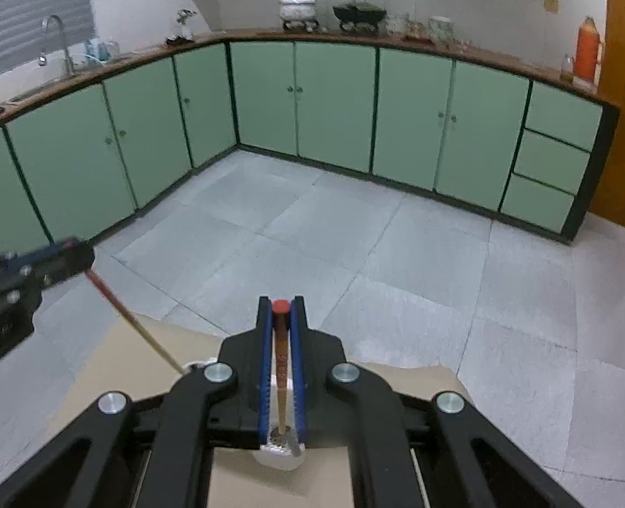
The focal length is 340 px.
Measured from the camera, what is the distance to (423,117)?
1.473 metres

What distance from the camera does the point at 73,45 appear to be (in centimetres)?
129.0

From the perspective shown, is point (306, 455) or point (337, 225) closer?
point (306, 455)

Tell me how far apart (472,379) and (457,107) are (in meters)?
1.145

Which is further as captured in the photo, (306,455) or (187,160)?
(187,160)

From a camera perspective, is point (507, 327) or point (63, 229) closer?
point (507, 327)

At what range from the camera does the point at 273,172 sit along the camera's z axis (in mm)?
1965

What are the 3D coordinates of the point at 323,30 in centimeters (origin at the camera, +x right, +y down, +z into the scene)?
(9.1, -127.4, 165.0)

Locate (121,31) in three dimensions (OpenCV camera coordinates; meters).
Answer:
(-1.162, -1.369, 1.516)

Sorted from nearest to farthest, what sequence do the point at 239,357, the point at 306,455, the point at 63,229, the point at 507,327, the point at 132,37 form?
the point at 239,357, the point at 306,455, the point at 507,327, the point at 63,229, the point at 132,37

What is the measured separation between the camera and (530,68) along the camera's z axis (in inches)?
45.05

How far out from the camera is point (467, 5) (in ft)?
4.521

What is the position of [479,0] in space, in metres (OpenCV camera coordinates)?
(0.983, -1.364, 1.327)

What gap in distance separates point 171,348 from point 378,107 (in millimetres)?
1485

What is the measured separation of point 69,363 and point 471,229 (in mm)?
1835

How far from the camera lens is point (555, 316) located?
1.125 m

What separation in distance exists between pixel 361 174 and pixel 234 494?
5.764ft

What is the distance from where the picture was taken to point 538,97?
111.8 cm

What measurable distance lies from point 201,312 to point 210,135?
1.200 m

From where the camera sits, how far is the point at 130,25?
5.075 ft

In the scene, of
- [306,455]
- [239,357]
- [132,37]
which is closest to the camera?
[239,357]

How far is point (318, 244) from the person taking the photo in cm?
147.4

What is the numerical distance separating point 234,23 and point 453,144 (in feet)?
6.233
